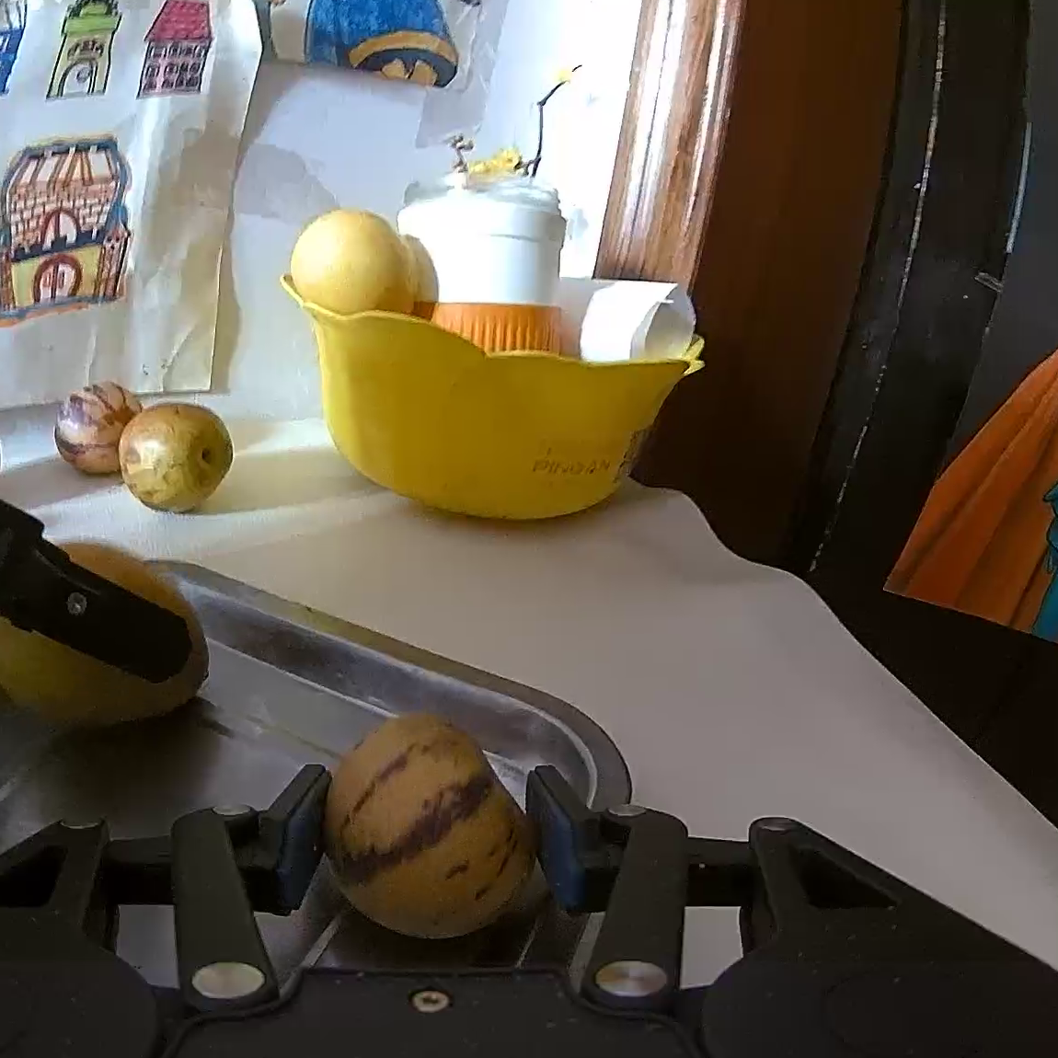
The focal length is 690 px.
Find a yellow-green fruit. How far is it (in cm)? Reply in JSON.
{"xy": [431, 848], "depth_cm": 10.9}
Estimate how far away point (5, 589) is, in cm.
10.6
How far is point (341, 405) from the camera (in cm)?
31.5
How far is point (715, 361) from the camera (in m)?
0.396
